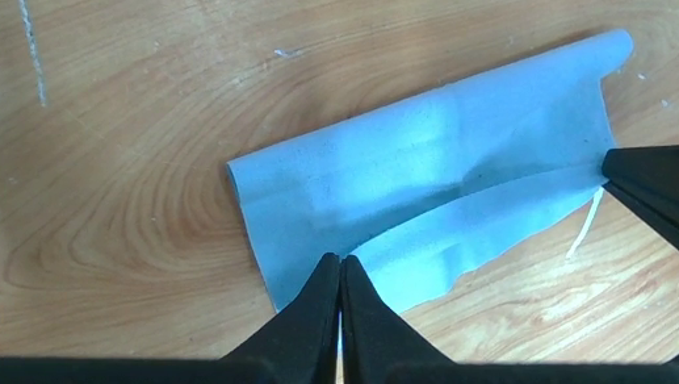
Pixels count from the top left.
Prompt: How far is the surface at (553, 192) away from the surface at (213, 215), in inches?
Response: 4.8

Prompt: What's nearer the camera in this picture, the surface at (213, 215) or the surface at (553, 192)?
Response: surface at (213, 215)

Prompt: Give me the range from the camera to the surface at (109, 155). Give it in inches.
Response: 5.0

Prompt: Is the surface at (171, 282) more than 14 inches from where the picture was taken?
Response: No.

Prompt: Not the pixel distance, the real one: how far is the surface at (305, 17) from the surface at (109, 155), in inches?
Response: 2.2

